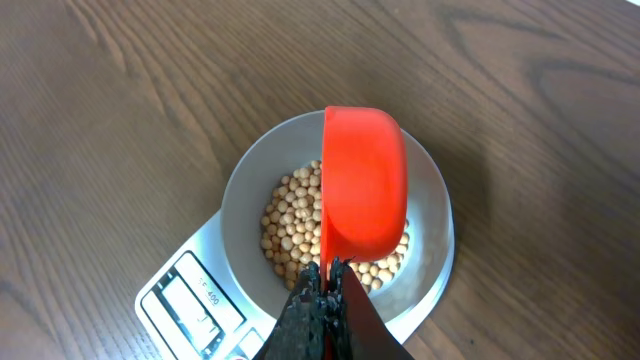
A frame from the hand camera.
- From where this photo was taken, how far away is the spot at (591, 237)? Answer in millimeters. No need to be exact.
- 223 millimetres
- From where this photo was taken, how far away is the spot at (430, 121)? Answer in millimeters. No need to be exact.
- 267 millimetres
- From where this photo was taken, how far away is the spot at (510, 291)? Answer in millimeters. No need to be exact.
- 219 millimetres
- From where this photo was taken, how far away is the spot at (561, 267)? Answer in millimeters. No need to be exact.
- 220 millimetres
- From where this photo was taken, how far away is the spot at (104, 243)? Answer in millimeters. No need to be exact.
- 272 millimetres
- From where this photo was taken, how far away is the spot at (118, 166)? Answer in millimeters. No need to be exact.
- 294 millimetres
